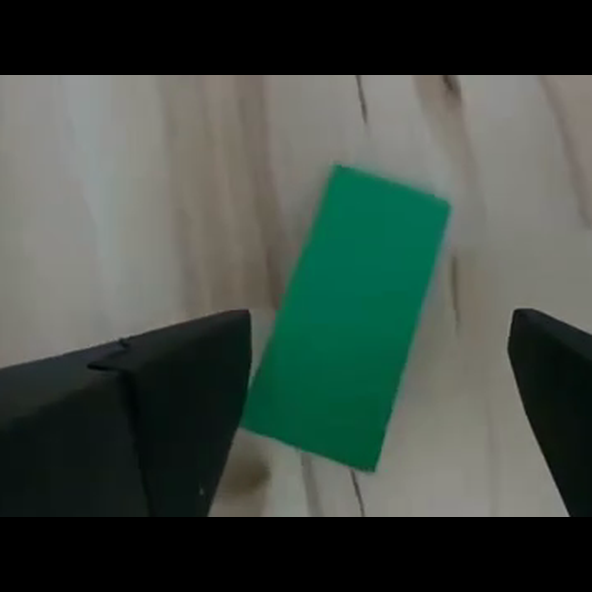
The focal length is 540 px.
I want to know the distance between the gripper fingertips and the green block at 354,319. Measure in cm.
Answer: 0.8 cm.
